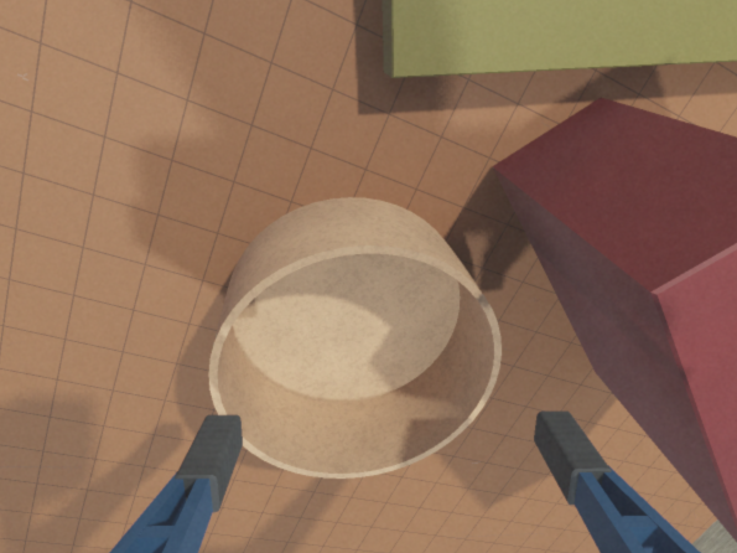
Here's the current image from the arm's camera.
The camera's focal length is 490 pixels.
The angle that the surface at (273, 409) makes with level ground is 89°.
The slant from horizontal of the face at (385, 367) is 0°.
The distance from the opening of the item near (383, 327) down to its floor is 4.0 centimeters.
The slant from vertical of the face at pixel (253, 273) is 1°.
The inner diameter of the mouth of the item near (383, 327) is 9.7 centimeters.
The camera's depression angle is 60°.
